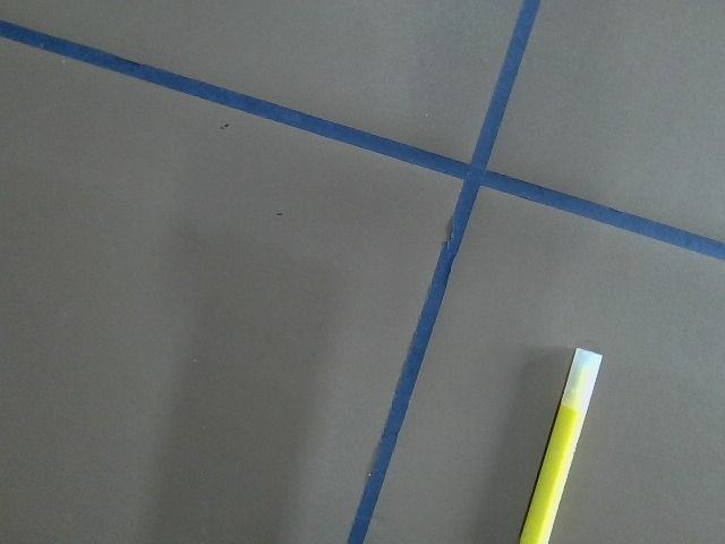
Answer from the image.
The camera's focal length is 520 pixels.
what depth is the spot at 49,94 at
Answer in inches.
Answer:
around 13.2 in
What depth does the camera see the spot at 114,116 at, in inches?
Answer:
around 13.2 in
What depth does the camera see the spot at 114,337 at, in inches?
Answer:
around 13.3 in
How far from the spot at 467,57 is the spot at 446,164, in inches?
Answer:
around 2.7 in
What distance separates the spot at 636,376 from the camera, in inches?
Answer:
around 12.8 in
